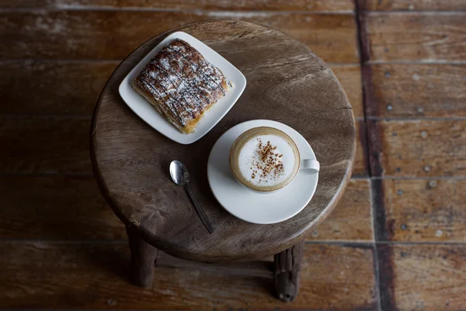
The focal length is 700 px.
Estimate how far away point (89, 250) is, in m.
1.25
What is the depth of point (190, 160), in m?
0.95
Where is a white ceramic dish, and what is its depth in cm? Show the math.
Position in the image: (209, 115)
Edges: (128, 106), (245, 79)
Size in pixels = sqrt((245 - 128)**2 + (106 - 79)**2) = 120 px
Actual size ~ 16.6 cm
Distance = focal length * actual size / size in pixels = 700 * 16.6 / 120 = 96.8 cm
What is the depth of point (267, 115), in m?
0.98
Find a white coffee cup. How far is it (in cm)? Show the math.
Position in the image: (267, 159)
Edges: (230, 155), (319, 166)
Size in pixels = sqrt((319 - 230)**2 + (166 - 155)**2) = 90 px
Actual size ~ 11.5 cm
Distance = focal length * actual size / size in pixels = 700 * 11.5 / 90 = 89.4 cm
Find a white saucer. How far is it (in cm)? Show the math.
Position in the image: (250, 198)
Edges: (208, 162), (310, 200)
Size in pixels = sqrt((310 - 208)**2 + (200 - 162)**2) = 109 px
Actual size ~ 14.2 cm
Distance = focal length * actual size / size in pixels = 700 * 14.2 / 109 = 91.2 cm
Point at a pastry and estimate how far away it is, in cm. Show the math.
Position in the image: (181, 85)
Edges: (147, 63), (212, 105)
Size in pixels = sqrt((212 - 147)**2 + (105 - 63)**2) = 77 px
Actual size ~ 10.6 cm
Distance = focal length * actual size / size in pixels = 700 * 10.6 / 77 = 96.4 cm
